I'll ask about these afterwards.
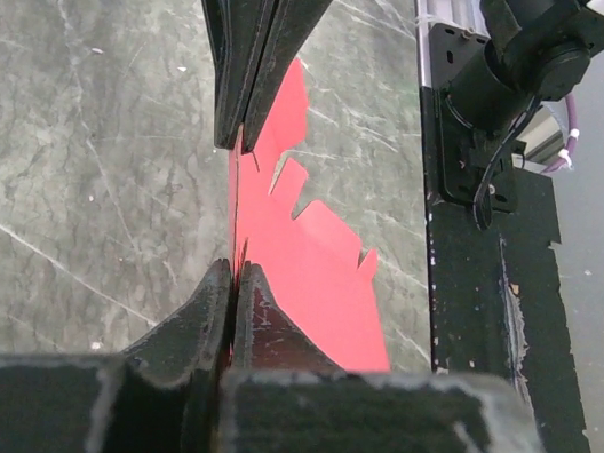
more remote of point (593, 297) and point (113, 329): Point (593, 297).
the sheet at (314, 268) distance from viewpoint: 12.9 in.
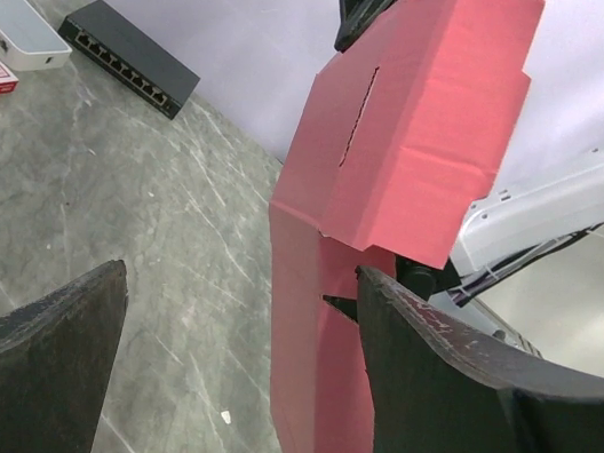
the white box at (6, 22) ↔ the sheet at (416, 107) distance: 18.1 in.
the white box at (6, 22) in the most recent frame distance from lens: 17.1 in.
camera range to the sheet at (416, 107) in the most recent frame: 5.3 in.
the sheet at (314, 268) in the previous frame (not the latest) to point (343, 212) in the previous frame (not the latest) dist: 2.8 in.
